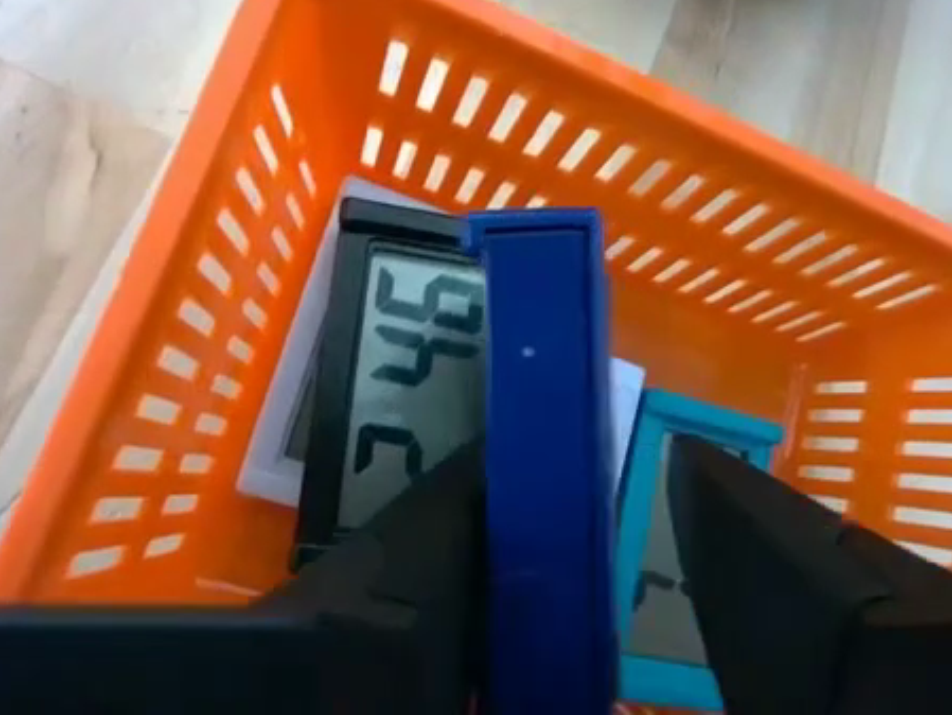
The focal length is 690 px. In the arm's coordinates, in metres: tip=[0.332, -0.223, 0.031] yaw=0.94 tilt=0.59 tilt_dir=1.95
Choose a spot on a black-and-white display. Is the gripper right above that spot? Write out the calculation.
Black-and-white display: at (389, 365)
Going straight down, the gripper lands at: (512, 454)
Offset right in the picture ≈ -0.030 m
Offset up in the picture ≈ 0.015 m
Picture right, in the arm's axes = (cos(yaw), sin(yaw)) = (cos(0.94), sin(0.94)) = (0.590, 0.808)
Picture up, in the arm's axes = (-sin(yaw), cos(yaw)) = (-0.808, 0.590)
Move = offset right × picture right + offset up × picture up = -0.030 × (0.590, 0.808) + 0.015 × (-0.808, 0.590) = (-0.030, -0.015) m
New position = tip + move = (0.332, -0.223) + (-0.030, -0.015) = (0.302, -0.238) m
Distance to move = √((-0.030)² + (-0.015)²) = 0.034 m
Lined up (within 0.02 m)? 0.034 ≥ 0.02, so no
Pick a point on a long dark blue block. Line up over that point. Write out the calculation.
Long dark blue block: at (545, 440)
Going straight down, the gripper lands at: (512, 454)
Offset right in the picture ≈ -0.019 m (measured in the arm's xy plane; from this camera angle, the point appears right of the landing spot)
Offset up in the picture ≈ 0.004 m
Picture right, in the arm's axes = (cos(yaw), sin(yaw)) = (cos(0.94), sin(0.94)) = (0.590, 0.808)
Picture up, in the arm's axes = (-sin(yaw), cos(yaw)) = (-0.808, 0.590)
Move = offset right × picture right + offset up × picture up = -0.019 × (0.590, 0.808) + 0.004 × (-0.808, 0.590) = (-0.014, -0.013) m
New position = tip + move = (0.332, -0.223) + (-0.014, -0.013) = (0.318, -0.236) m
Distance to move = √((-0.014)² + (-0.013)²) = 0.019 m
Lined up before moving (within 0.02 m)? 0.019 < 0.02, so yes
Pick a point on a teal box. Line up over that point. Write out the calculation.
Teal box: at (641, 512)
Going straight down, the gripper lands at: (512, 454)
Offset right in the picture ≈ 0.020 m
Offset up in the picture ≈ -0.010 m
Picture right, in the arm's axes = (cos(yaw), sin(yaw)) = (cos(0.94), sin(0.94)) = (0.590, 0.808)
Picture up, in the arm's axes = (-sin(yaw), cos(yaw)) = (-0.808, 0.590)
Move = offset right × picture right + offset up × picture up = 0.020 × (0.590, 0.808) + (-0.010) × (-0.808, 0.590) = (0.020, 0.010) m
New position = tip + move = (0.332, -0.223) + (0.020, 0.010) = (0.352, -0.213) m
Distance to move = √(0.020² + 0.010²) = 0.022 m
Lined up before moving (within 0.02 m)? 0.022 ≥ 0.02, so no
